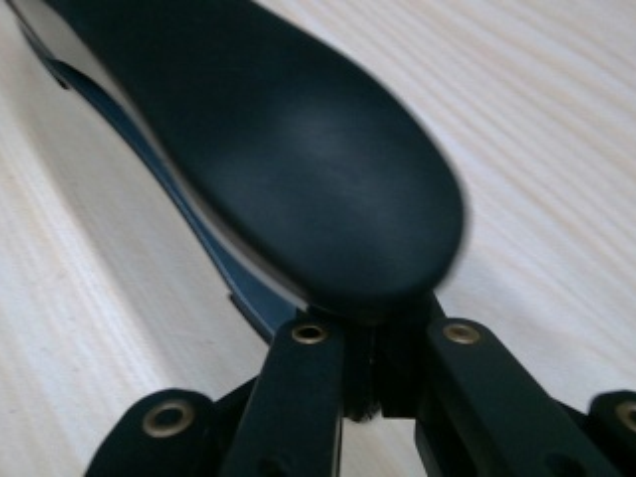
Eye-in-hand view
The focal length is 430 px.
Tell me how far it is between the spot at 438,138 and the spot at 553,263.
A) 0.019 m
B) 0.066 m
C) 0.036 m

B

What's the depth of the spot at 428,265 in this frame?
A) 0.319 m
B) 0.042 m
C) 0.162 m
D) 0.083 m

D

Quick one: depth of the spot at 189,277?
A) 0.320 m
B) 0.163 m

B

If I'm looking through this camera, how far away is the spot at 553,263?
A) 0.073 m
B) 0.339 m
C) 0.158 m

C

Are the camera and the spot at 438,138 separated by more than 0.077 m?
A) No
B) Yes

B

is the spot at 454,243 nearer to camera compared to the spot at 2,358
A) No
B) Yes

B

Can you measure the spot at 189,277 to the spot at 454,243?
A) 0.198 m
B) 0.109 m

B

